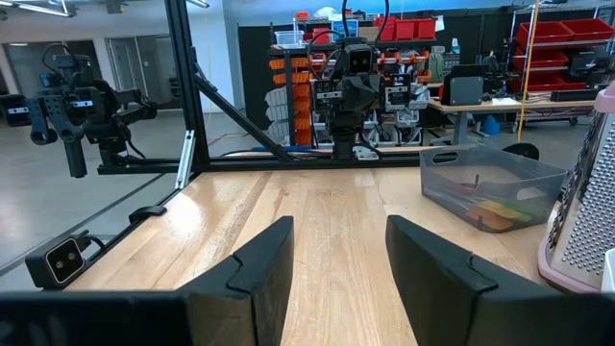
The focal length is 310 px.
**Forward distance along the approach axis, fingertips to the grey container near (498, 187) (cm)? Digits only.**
30.2

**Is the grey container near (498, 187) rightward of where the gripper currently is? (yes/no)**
Yes

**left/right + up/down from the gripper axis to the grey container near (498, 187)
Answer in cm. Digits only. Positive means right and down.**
24.9, 11.3

